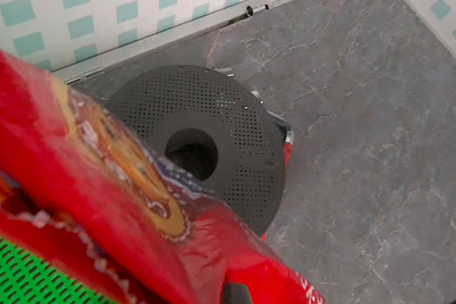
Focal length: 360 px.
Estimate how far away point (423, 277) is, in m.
0.42
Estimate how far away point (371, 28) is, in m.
0.59
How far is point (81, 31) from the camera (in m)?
0.43
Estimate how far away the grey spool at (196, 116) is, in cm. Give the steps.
Physical size ≈ 18.4 cm
Edges: (144, 73), (283, 187)
Size in pixels = √((283 - 144)² + (187 - 73)²) = 180 px
Distance = focal length · physical size / size in pixels = 360 · 18.4 / 180 = 36.8 cm
